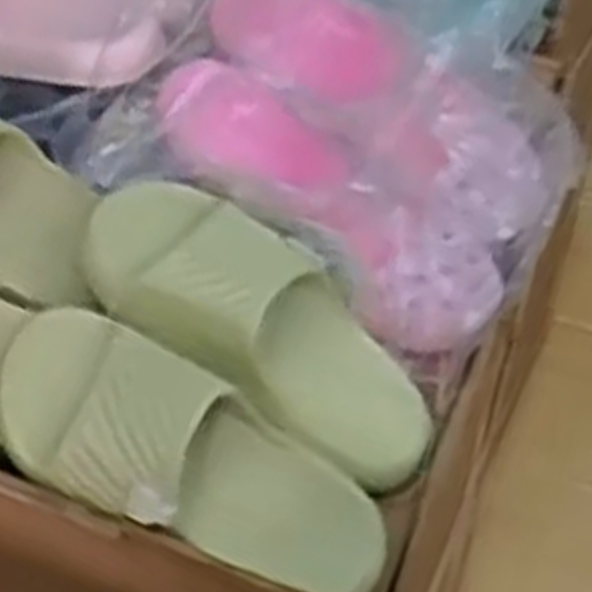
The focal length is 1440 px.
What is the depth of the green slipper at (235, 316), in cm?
83.8
